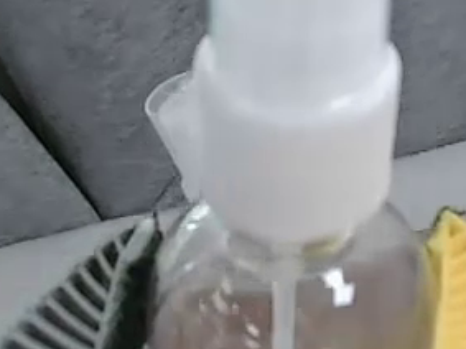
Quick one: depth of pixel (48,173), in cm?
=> 37.0 centimeters
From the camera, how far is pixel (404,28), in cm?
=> 35.8 centimeters
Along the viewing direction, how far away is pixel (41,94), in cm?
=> 35.4 centimeters
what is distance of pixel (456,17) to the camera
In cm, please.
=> 36.3 centimeters
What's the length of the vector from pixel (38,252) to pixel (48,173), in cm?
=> 4.2 centimeters
